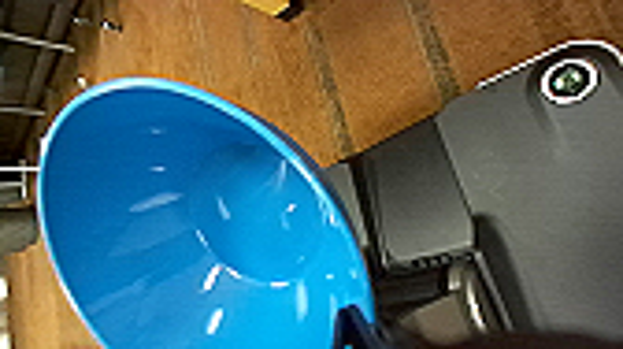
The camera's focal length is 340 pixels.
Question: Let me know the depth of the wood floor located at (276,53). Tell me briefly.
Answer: Somewhere near 119.4 cm.

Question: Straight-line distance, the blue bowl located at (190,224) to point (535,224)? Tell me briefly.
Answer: Around 44.2 cm, point to point.

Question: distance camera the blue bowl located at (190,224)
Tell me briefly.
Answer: Looks like 20.1 cm.

